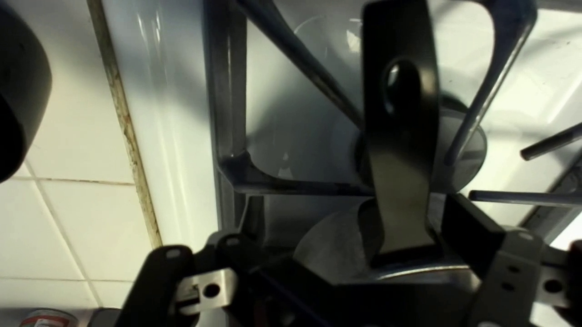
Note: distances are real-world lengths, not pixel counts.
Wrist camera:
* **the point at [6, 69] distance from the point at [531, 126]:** 11.1 in
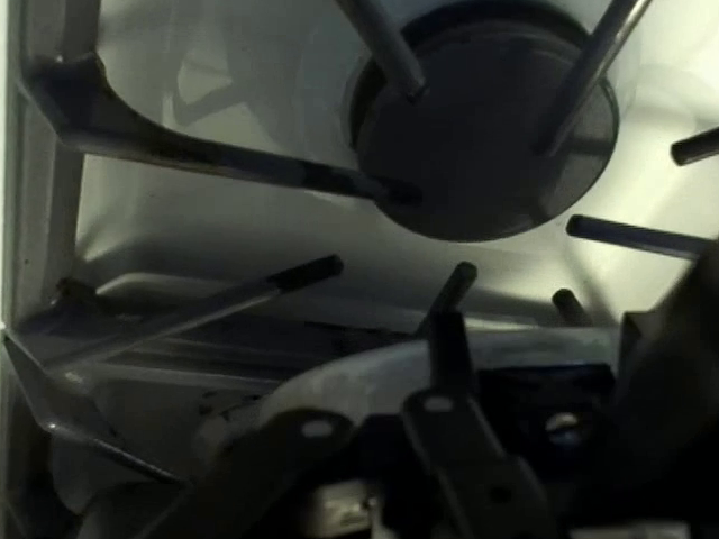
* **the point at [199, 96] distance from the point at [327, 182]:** 2.0 in
